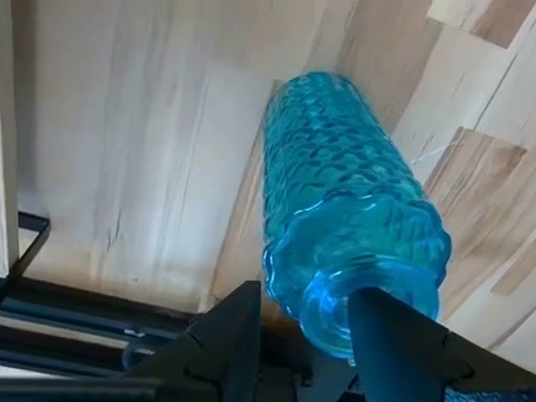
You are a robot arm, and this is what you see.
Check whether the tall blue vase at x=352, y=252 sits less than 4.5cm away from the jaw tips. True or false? true
